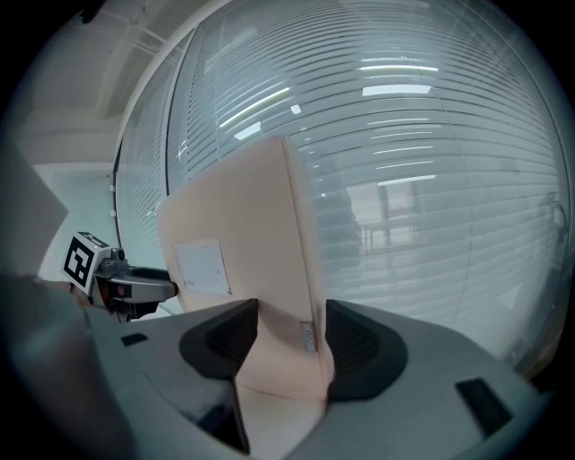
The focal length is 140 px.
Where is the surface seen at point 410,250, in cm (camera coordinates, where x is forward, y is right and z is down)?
(13.9, 15.5, 2.4)

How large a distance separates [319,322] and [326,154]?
0.576 ft

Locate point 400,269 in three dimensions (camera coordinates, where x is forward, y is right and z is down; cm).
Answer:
(14.7, 14.7, 5.0)

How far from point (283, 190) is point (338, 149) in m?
0.12

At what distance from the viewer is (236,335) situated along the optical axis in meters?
0.07

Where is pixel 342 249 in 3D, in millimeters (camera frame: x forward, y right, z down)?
(168, 69, 23)

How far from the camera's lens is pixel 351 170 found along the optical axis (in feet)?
0.48

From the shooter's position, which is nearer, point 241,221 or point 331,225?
point 241,221

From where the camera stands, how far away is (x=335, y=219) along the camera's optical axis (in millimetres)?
164

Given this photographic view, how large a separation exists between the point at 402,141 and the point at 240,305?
232 millimetres

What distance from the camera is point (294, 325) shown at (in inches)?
3.35

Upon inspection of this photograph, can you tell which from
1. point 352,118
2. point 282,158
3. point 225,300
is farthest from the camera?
point 352,118

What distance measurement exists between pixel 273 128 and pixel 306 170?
3.27 inches

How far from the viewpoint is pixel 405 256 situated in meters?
0.14

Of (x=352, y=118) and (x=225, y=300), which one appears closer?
(x=225, y=300)

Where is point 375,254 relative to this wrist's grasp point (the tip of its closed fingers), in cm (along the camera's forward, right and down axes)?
(4.9, 11.7, -2.3)

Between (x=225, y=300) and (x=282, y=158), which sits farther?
(x=225, y=300)

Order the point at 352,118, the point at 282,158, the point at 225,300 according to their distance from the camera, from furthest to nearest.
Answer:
the point at 352,118, the point at 225,300, the point at 282,158

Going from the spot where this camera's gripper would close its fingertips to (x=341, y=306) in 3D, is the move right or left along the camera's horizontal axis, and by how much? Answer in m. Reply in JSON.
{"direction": "right", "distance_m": 0.040}

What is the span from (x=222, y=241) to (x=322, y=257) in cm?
12.9

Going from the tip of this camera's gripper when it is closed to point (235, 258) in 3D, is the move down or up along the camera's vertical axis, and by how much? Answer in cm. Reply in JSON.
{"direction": "up", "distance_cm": 3.3}

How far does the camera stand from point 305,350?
87 millimetres

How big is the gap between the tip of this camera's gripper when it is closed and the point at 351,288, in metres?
0.12

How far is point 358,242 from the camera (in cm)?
16.0

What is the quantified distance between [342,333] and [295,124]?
8.94 inches

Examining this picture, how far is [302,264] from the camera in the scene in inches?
3.14

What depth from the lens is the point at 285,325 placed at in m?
0.09
